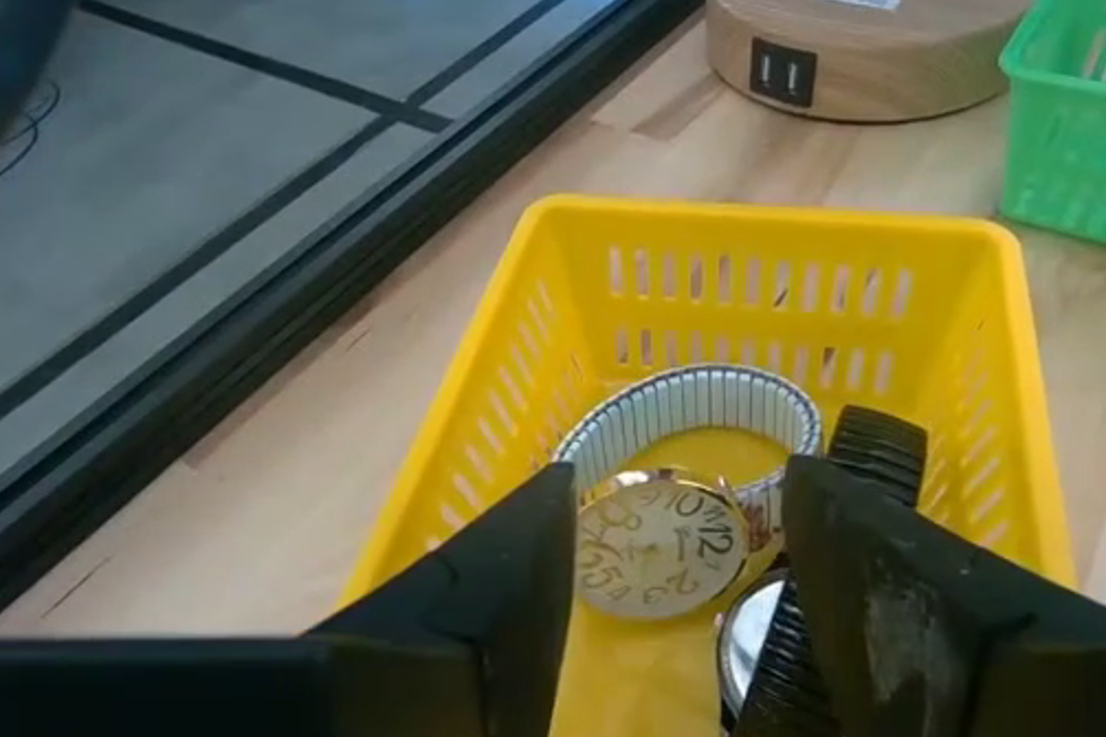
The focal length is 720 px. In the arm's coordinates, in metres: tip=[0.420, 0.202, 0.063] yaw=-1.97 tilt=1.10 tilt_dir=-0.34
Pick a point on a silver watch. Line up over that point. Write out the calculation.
Silver watch: pixel (651, 544)
Going straight down, the gripper lands at: (705, 650)
Error right in the image ≈ -0.010 m
Error up in the image ≈ 0.012 m
Image right, in the arm's axes = (cos(yaw), sin(yaw)) = (cos(-1.97), sin(-1.97)) = (-0.389, -0.921)
Image up, in the arm's axes = (-sin(yaw), cos(yaw)) = (0.921, -0.389)
Move = error right × image right + error up × image up = -0.010 × (-0.389, -0.921) + 0.012 × (0.921, -0.389) = (0.015, 0.005) m
Target = tip + move = (0.420, 0.202) + (0.015, 0.005) = (0.435, 0.207) m
Distance to move = √(0.015² + 0.005²) = 0.016 m
Lined up already (within 0.02 m)? 0.016 < 0.02, so yes
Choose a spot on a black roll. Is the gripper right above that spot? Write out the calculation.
Black roll: pixel (878, 454)
Going straight down, the gripper lands at: (705, 650)
Error right in the image ≈ 0.037 m
Error up in the image ≈ 0.022 m
Image right, in the arm's axes = (cos(yaw), sin(yaw)) = (cos(-1.97), sin(-1.97)) = (-0.389, -0.921)
Image up, in the arm's axes = (-sin(yaw), cos(yaw)) = (0.921, -0.389)
Move = error right × image right + error up × image up = 0.037 × (-0.389, -0.921) + 0.022 × (0.921, -0.389) = (0.006, -0.043) m
Target = tip + move = (0.420, 0.202) + (0.006, -0.043) = (0.426, 0.159) m
Distance to move = √(0.006² + (-0.043)²) = 0.043 m
Lined up (within 0.02 m)? 0.043 ≥ 0.02, so no
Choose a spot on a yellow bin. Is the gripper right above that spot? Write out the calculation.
Yellow bin: pixel (770, 229)
Going straight down, the gripper lands at: (705, 650)
Error right in the image ≈ 0.023 m
Error up in the image ≈ 0.075 m
Image right, in the arm's axes = (cos(yaw), sin(yaw)) = (cos(-1.97), sin(-1.97)) = (-0.389, -0.921)
Image up, in the arm's axes = (-sin(yaw), cos(yaw)) = (0.921, -0.389)
Move = error right × image right + error up × image up = 0.023 × (-0.389, -0.921) + 0.075 × (0.921, -0.389) = (0.060, -0.050) m
Target = tip + move = (0.420, 0.202) + (0.060, -0.050) = (0.480, 0.152) m
Distance to move = √(0.060² + (-0.050)²) = 0.078 m
Lined up (within 0.02 m)? 0.078 ≥ 0.02, so no
